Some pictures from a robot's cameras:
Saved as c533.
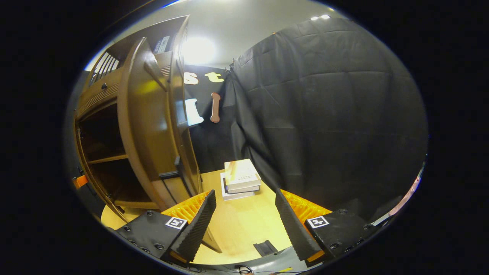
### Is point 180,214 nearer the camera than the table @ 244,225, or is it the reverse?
point 180,214

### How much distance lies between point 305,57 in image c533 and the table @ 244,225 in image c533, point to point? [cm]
100.0 cm

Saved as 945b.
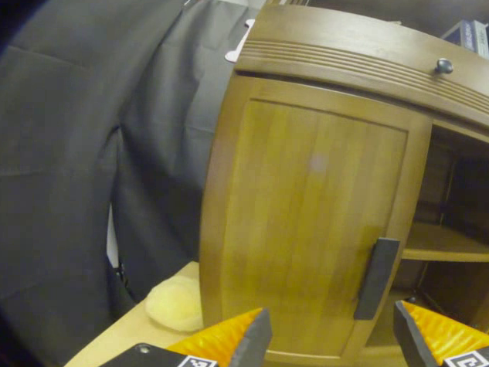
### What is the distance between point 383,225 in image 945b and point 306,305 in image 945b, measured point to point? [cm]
11.3 cm

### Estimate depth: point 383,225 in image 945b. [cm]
17.8 cm

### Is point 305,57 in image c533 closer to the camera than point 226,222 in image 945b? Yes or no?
no

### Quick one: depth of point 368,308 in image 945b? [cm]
18.3 cm

